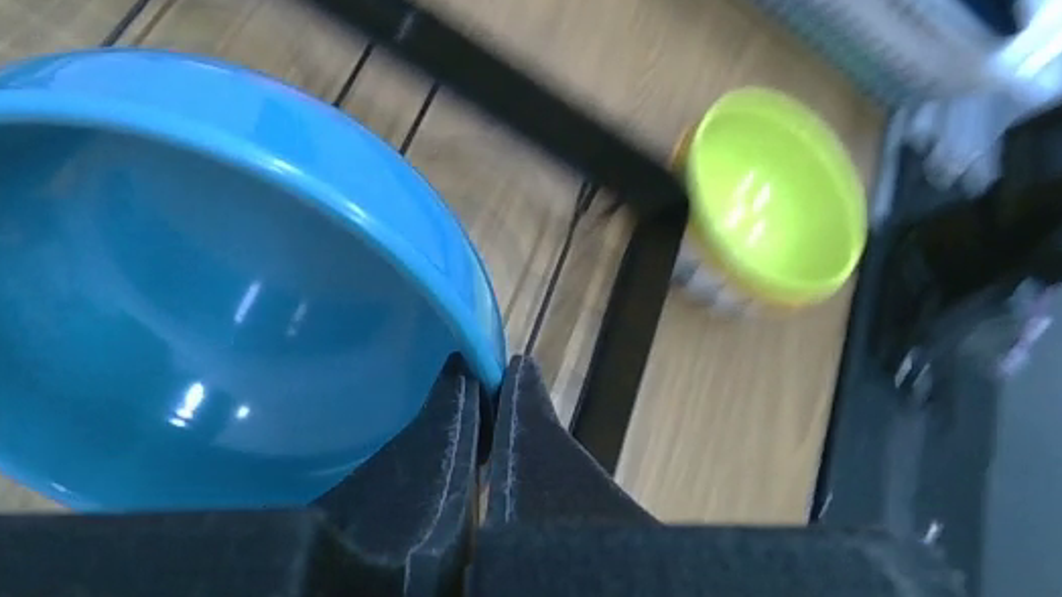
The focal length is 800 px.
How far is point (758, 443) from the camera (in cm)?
43.9
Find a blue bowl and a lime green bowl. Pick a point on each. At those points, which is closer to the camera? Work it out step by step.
Blue bowl: at (171, 289), depth ~ 16.8 cm
Lime green bowl: at (776, 191), depth ~ 45.2 cm
Compare the depths: 16.8 < 45.2
Closer: blue bowl
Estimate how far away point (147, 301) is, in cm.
16.7
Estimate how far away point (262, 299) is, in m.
0.173
